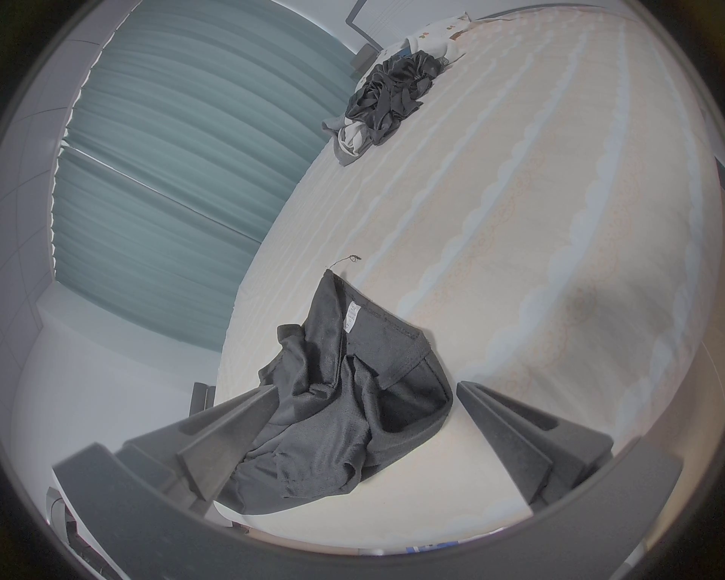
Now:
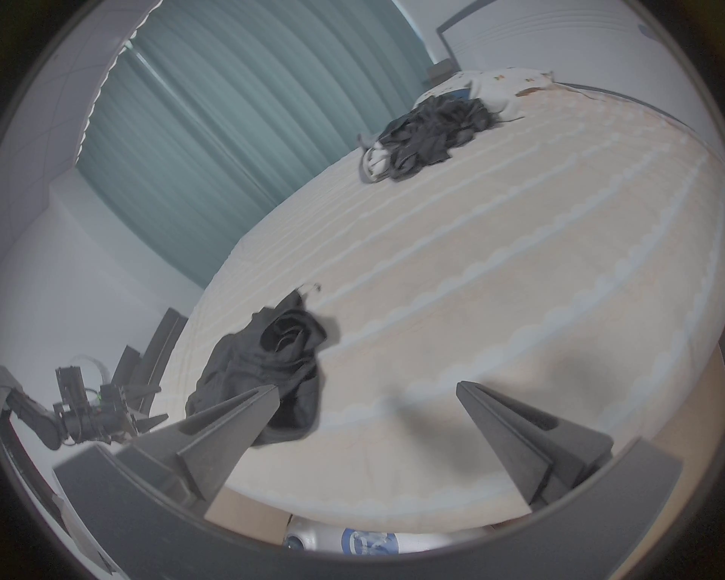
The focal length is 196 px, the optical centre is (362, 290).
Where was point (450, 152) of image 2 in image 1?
[419, 100]
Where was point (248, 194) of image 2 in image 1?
[231, 243]
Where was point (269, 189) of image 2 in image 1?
[249, 231]
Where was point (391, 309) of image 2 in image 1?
[464, 218]
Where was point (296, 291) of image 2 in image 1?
[330, 273]
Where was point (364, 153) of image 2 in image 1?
[336, 137]
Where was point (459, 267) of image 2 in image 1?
[505, 153]
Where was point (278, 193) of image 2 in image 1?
[259, 230]
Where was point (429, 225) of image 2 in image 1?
[446, 146]
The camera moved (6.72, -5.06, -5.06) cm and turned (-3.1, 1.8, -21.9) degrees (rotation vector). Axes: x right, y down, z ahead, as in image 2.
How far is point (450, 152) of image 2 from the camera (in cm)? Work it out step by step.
Same point in image 1: (419, 100)
Lens distortion: too large to triangulate
Depth ≈ 34.1 cm
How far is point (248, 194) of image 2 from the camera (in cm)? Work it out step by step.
Same point in image 1: (231, 243)
Lens distortion: too large to triangulate
Depth ≈ 146.9 cm
